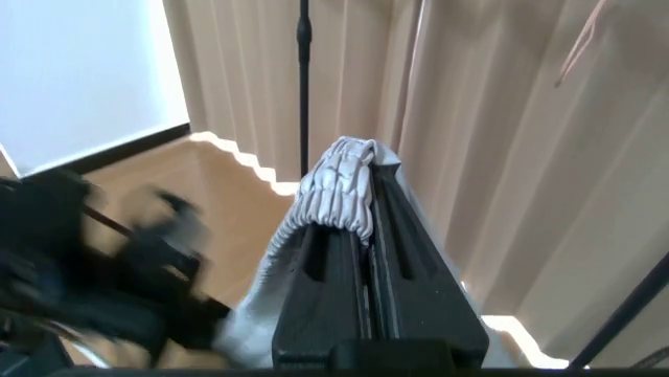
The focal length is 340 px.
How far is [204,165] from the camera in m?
1.690

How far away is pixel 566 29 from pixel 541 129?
20.4 cm

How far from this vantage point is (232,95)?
1.354m

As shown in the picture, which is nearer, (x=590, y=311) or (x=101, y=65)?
(x=590, y=311)

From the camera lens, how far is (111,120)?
5.203 ft

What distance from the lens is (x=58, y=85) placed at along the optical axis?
136.8 cm

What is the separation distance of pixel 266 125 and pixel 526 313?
1.092 m

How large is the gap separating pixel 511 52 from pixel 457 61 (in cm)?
11.5

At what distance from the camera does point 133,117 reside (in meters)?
1.655

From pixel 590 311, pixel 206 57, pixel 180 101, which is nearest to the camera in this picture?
pixel 590 311

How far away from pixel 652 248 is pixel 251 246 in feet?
3.844

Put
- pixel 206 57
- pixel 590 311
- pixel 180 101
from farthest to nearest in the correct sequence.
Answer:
pixel 180 101
pixel 206 57
pixel 590 311

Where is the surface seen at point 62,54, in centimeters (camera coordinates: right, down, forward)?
(-107.0, -53.2, 133.3)

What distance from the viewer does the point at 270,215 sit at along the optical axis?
143.9cm

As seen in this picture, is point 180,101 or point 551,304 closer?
point 551,304

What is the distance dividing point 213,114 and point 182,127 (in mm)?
427

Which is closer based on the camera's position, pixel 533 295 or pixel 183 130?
pixel 533 295

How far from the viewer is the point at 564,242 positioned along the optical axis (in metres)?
0.843

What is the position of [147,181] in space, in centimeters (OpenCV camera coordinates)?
(-87.4, -3.5, 160.9)

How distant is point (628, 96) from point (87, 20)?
1764 mm

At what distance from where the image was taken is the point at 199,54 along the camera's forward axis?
133.6cm

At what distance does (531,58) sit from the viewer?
0.688 meters

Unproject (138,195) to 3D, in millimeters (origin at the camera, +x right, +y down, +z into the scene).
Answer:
(-880, 29, 1539)
